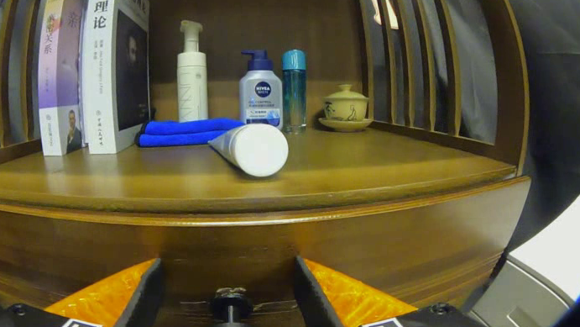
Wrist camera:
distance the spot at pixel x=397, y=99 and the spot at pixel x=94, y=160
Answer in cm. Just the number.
44.8
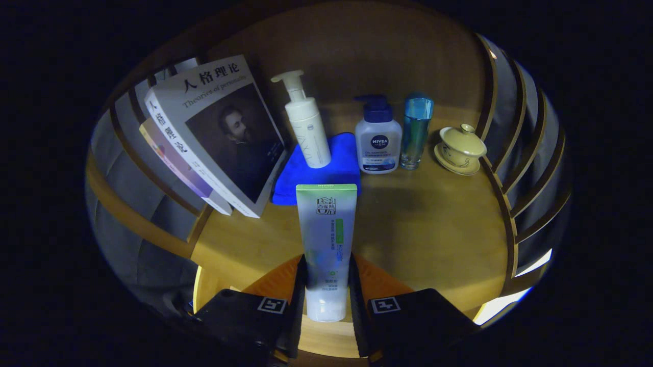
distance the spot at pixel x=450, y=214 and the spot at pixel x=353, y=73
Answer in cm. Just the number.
27.8
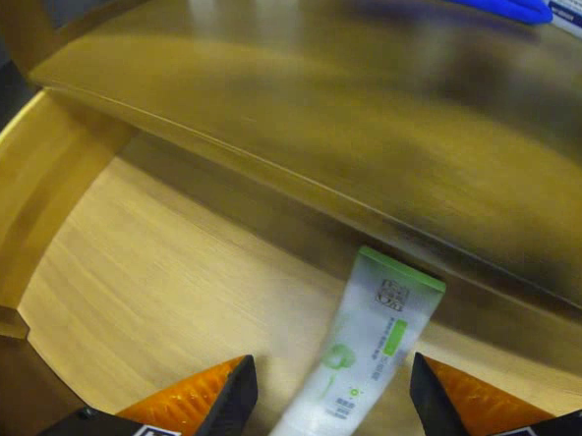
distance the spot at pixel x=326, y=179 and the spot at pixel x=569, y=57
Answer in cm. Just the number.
19.4
